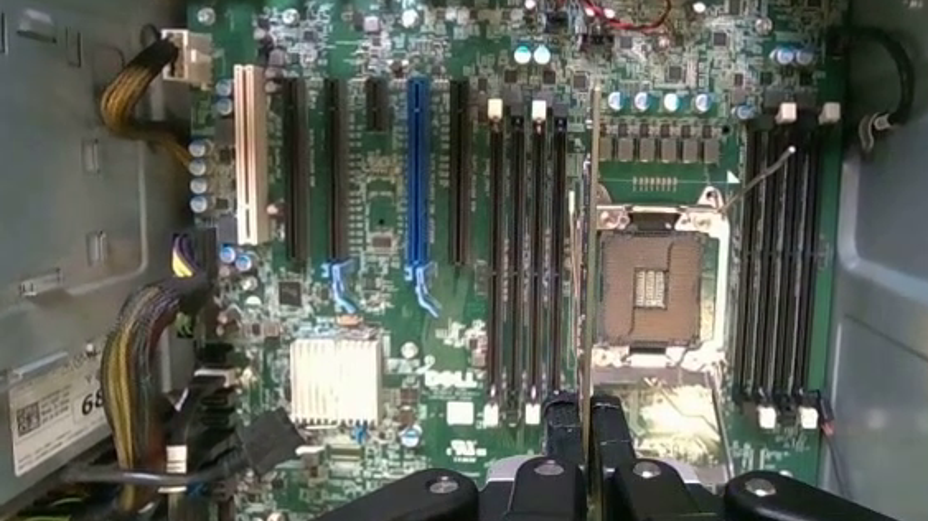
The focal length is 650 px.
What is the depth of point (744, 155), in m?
0.317
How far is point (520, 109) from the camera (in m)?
0.302
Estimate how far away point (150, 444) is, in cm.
26.3
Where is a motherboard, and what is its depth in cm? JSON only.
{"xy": [488, 201], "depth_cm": 32.1}
